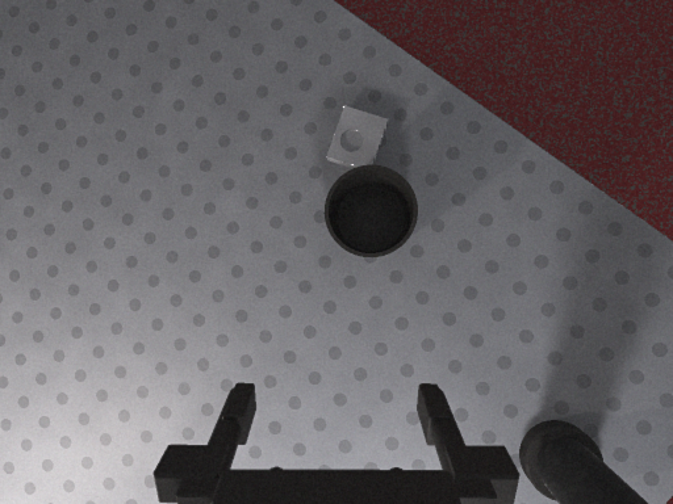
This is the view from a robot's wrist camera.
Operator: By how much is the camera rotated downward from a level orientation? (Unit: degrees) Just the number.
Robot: 84
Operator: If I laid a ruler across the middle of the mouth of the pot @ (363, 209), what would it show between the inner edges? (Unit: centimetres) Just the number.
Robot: 10
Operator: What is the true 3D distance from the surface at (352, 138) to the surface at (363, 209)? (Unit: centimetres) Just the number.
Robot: 9
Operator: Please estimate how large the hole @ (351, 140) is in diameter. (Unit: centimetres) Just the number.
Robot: 3
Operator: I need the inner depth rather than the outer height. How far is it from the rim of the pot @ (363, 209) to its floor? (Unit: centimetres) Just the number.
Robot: 6
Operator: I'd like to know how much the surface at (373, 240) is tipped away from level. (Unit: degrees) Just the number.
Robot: 0
